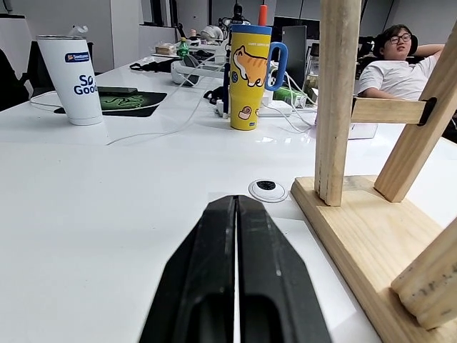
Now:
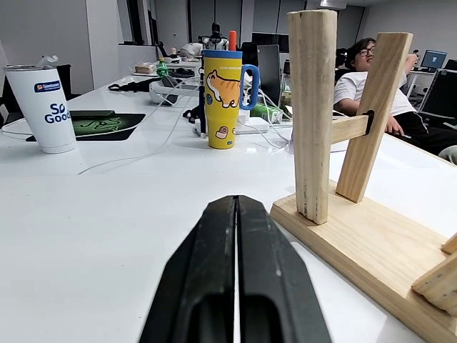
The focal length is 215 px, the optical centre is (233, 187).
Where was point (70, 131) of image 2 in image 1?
[97, 104]
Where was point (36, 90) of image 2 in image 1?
[67, 60]
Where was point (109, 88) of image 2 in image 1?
[131, 67]
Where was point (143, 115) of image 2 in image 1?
[165, 94]
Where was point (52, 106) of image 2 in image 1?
[81, 77]
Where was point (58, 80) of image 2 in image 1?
[87, 51]
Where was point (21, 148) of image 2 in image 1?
[49, 119]
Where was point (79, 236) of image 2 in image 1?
[109, 201]
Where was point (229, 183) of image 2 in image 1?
[251, 162]
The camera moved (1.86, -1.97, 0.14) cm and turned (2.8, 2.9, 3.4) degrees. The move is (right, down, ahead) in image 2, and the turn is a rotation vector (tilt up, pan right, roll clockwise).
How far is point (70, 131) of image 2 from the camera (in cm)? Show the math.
Same point in image 1: (97, 104)
Lens distortion: small
Without the rotation = (97, 104) rotated by (-2.8, -2.9, -3.4) degrees = (79, 122)
Disparity in x = 79 - 70 = 9 px, too small to triangulate
Depth ≈ 47.3 cm
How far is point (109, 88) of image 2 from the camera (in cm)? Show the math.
Same point in image 1: (131, 67)
Lens distortion: small
Without the rotation = (131, 67) rotated by (-2.8, -2.9, -3.4) degrees = (113, 84)
Disparity in x = 113 - 109 = 4 px, too small to triangulate
Depth ≈ 114.1 cm
